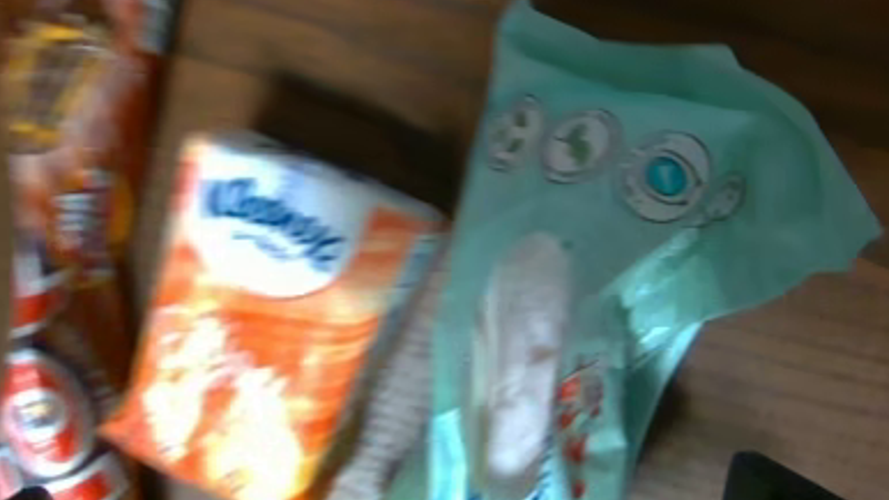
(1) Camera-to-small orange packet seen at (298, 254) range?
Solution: It's 144 millimeters away.
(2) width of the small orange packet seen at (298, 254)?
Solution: I'd estimate 46 millimeters.
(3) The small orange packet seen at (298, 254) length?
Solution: I'd guess 73 millimeters.
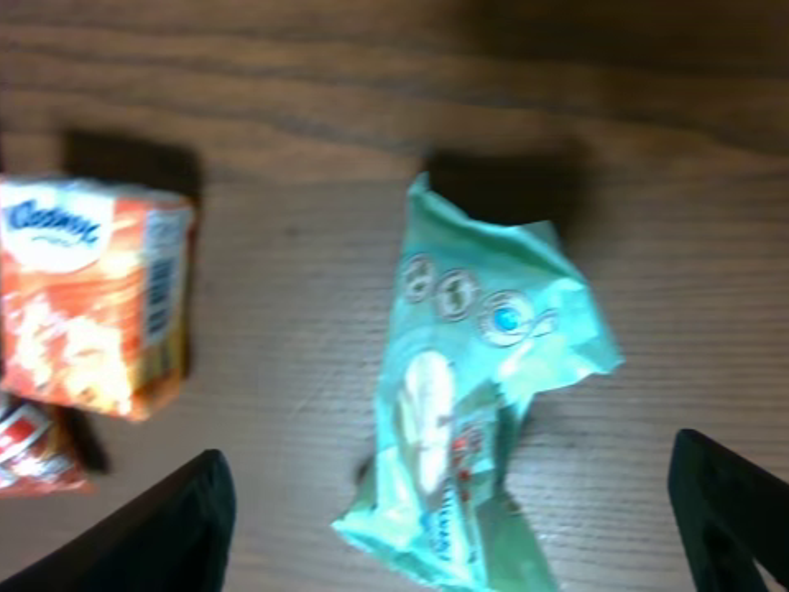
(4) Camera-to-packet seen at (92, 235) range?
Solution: It's 157 millimeters away.
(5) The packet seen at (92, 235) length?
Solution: I'd guess 72 millimeters.
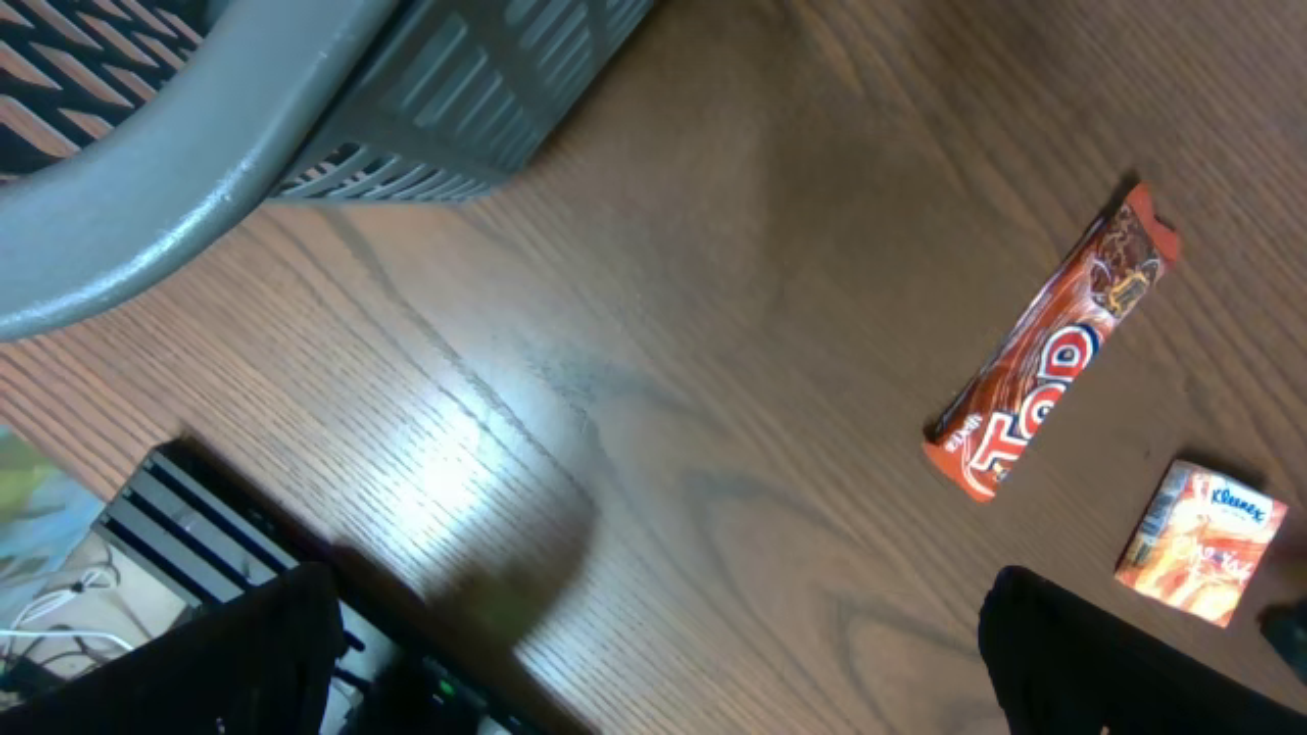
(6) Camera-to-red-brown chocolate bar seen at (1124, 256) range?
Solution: It's 350 millimeters away.
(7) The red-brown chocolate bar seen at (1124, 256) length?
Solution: I'd guess 176 millimeters.
